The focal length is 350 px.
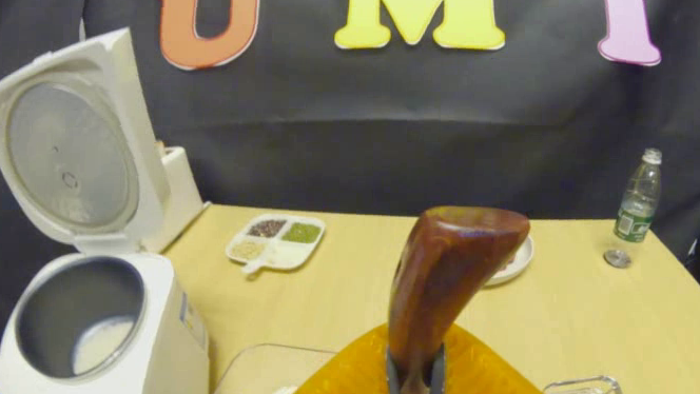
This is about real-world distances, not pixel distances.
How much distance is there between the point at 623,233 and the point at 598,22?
533mm

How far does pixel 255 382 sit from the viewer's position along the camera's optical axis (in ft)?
1.071

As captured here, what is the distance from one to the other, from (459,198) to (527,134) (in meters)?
0.223

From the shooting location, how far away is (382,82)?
66.1cm

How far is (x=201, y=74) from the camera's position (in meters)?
0.700

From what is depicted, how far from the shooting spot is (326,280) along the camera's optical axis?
0.503 metres

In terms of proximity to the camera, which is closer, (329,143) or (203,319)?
(203,319)

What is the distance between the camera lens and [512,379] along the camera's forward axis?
0.280 ft

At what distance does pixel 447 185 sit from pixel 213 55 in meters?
0.638

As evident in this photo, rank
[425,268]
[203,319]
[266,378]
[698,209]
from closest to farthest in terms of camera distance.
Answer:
[425,268], [266,378], [203,319], [698,209]

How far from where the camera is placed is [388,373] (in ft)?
0.331

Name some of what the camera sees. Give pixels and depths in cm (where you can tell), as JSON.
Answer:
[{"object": "rice cooker", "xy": [95, 343]}, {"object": "wooden spoon", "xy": [440, 280], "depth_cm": 8.5}]

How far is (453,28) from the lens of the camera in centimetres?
59.4

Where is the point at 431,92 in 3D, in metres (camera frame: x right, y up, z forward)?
(0.161, 0.244, 0.649)

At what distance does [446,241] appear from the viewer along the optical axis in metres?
0.080

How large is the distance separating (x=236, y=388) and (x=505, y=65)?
76.9cm

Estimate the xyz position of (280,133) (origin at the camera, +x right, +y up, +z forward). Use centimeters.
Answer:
(-15.7, 15.9, 73.7)

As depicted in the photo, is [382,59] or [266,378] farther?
[382,59]
